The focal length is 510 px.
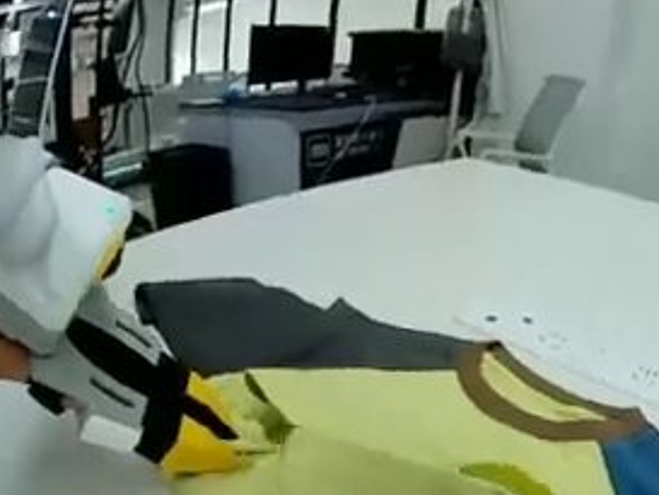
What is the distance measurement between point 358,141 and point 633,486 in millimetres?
2229

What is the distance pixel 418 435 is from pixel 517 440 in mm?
60

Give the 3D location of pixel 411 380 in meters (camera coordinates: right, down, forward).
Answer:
(0.056, 0.092, 0.344)

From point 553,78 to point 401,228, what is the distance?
181.8 cm

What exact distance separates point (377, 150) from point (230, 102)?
849 millimetres

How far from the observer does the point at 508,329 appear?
40.7cm

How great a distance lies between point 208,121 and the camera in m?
2.665

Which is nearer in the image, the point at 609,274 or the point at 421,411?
the point at 421,411

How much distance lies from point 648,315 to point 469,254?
217 mm

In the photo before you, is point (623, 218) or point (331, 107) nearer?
point (623, 218)

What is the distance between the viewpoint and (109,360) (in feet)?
0.847

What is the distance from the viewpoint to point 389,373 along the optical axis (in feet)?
1.170

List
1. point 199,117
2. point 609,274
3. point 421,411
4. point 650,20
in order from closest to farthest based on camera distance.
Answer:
point 421,411
point 609,274
point 650,20
point 199,117

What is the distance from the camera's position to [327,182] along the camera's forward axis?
2352mm

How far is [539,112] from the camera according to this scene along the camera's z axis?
208.8cm

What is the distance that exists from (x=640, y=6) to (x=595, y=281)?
2.307 meters

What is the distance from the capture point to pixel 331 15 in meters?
4.311

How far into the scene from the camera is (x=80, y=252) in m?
0.204

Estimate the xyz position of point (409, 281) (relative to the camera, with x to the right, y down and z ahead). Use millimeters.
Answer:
(81, 34, 511)

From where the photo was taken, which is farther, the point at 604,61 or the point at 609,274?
the point at 604,61

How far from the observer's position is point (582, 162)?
236.5 cm

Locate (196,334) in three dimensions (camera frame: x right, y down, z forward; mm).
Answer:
(-115, 68, 420)

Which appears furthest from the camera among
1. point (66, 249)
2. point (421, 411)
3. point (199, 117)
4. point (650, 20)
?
point (199, 117)
